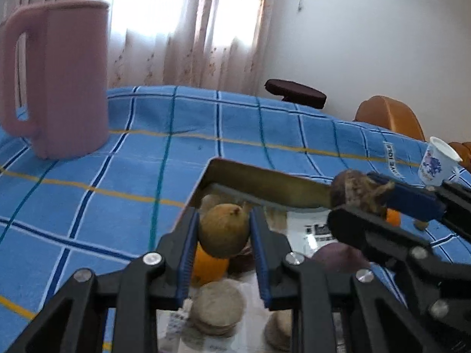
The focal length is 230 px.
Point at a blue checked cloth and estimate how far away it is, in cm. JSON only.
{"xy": [95, 210], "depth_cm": 20.2}
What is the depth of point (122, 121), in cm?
37.8
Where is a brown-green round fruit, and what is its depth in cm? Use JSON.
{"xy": [225, 226], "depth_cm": 10.8}
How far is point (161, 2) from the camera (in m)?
1.007
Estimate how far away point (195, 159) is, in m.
0.326
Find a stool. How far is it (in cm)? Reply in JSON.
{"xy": [292, 92], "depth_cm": 197.0}
